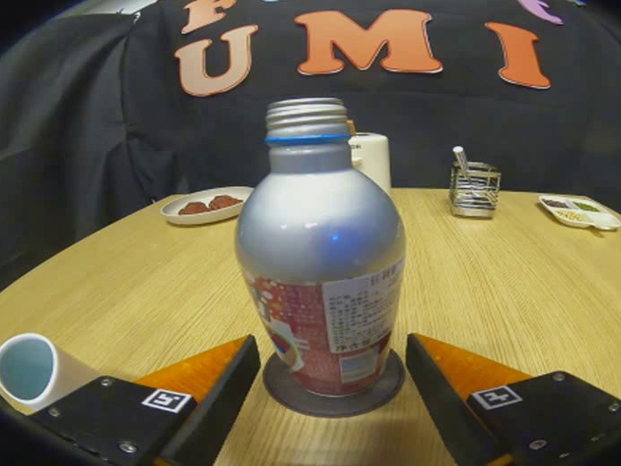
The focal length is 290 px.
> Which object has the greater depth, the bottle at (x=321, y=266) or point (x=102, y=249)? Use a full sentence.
As for the bottle at (x=321, y=266) and point (x=102, y=249), the farther away is point (x=102, y=249).
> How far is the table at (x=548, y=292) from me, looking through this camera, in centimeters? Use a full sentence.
The distance between the lens and the table at (x=548, y=292) is 24.9 centimeters.
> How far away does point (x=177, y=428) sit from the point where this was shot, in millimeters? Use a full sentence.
Point (x=177, y=428) has a depth from the camera of 58 millimeters.
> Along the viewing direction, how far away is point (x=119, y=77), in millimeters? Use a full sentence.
In camera coordinates, point (x=119, y=77) has a depth of 706 millimeters.
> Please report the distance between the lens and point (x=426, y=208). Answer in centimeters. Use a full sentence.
Measured from the camera, point (x=426, y=208) is 56.1 centimeters away.
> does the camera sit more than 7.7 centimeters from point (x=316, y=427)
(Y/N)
Y
